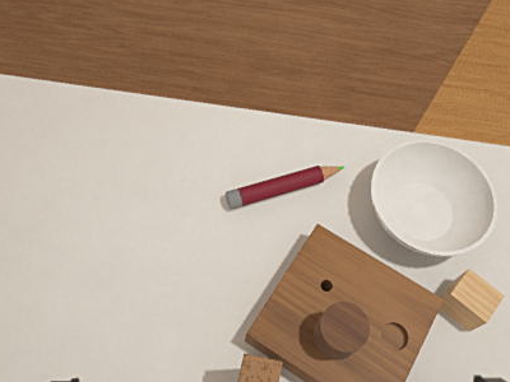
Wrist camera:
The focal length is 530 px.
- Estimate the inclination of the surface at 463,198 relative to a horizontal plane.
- about 47°
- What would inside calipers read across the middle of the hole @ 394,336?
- about 20 mm
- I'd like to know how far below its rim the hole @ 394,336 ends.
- about 6 mm
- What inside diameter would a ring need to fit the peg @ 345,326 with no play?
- about 33 mm
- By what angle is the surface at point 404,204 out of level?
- about 0°
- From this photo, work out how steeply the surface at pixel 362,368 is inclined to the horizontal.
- about 0°
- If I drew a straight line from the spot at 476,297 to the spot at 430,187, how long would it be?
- about 109 mm
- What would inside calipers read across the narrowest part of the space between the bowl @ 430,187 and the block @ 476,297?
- about 12 mm
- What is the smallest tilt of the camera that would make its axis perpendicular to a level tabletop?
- about 27°
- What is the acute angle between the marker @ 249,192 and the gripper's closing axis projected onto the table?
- about 20°
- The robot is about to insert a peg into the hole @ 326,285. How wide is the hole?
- about 9 mm
